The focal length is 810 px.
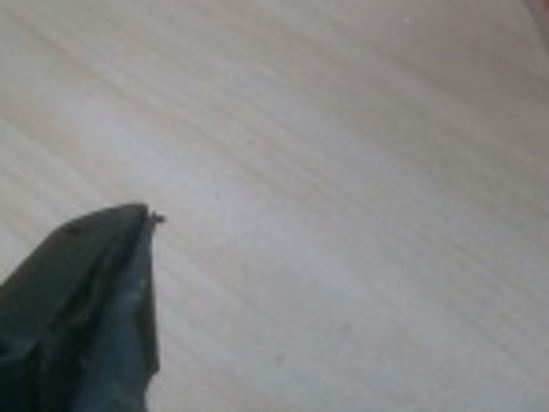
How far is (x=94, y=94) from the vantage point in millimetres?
176

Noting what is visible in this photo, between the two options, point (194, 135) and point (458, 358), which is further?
point (194, 135)

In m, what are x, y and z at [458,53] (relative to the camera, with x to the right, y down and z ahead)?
(0.039, -0.033, 0.170)

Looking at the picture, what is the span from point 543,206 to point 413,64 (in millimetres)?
43

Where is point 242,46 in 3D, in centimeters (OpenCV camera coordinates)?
(-0.7, -3.5, 17.8)

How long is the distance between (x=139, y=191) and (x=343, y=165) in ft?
0.132

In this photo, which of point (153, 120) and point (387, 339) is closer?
point (387, 339)

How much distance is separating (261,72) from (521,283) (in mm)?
71

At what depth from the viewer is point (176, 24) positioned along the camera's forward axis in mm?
185

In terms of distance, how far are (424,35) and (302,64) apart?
0.091 ft

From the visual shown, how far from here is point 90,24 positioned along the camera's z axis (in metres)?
0.188

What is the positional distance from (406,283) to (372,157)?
28 mm

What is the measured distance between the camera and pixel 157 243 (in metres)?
0.153

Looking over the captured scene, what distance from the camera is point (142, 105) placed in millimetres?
172

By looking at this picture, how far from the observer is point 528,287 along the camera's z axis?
13.8 centimetres

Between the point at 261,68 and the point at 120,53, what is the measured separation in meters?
0.032

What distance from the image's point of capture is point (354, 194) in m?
0.153

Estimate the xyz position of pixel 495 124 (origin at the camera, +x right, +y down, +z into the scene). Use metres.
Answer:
(0.044, -0.016, 0.158)

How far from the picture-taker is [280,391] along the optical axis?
0.440ft

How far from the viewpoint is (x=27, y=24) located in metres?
0.191
